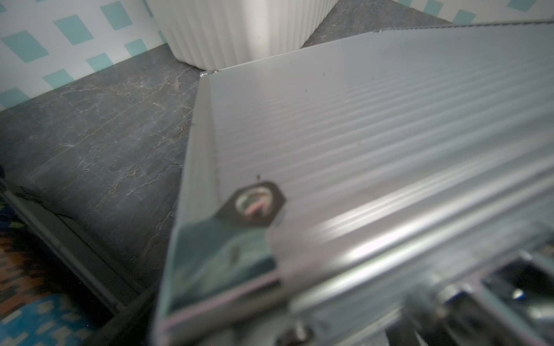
what is distance of the point at <245, 26> to the camera
(Unit: meters)
=> 0.193 m
Based on this photo, what's the distance between the point at <100, 99> and the point at <245, 26> in meters?
=> 0.223 m
For my depth test, please say which of the point at <91, 233> and the point at <100, 99> is the farther object.
=> the point at <100, 99>
